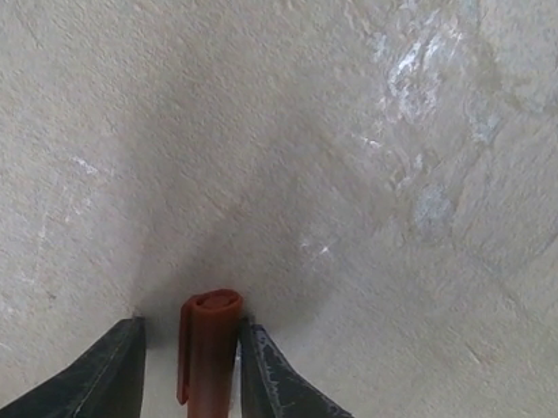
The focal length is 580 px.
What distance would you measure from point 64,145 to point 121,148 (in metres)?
0.01

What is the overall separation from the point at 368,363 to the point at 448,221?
0.04m

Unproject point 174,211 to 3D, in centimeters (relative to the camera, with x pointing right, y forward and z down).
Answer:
(-2.5, 13.6, 0.1)

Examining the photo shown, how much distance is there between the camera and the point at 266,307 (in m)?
0.15

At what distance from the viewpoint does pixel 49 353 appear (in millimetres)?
147

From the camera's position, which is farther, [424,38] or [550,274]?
[550,274]

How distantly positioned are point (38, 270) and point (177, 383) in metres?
0.05

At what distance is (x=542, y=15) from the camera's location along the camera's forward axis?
0.13 metres

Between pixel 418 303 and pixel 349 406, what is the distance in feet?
0.12

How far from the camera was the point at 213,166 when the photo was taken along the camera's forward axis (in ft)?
0.44

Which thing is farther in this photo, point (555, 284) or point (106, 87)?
point (555, 284)

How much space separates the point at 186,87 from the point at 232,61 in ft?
0.04

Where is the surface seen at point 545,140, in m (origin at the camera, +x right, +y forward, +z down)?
(0.059, 0.139, -0.015)

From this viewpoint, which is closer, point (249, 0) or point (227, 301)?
point (249, 0)

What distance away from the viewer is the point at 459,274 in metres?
0.15

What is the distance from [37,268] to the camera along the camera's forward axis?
0.14 meters

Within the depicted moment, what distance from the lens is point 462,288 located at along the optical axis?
0.15 metres

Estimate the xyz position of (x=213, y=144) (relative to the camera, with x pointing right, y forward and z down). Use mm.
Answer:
(-15, 132, -14)

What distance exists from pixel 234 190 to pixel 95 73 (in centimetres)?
4.0

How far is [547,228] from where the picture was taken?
0.15 metres

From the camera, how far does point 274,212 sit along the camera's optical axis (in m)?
0.14
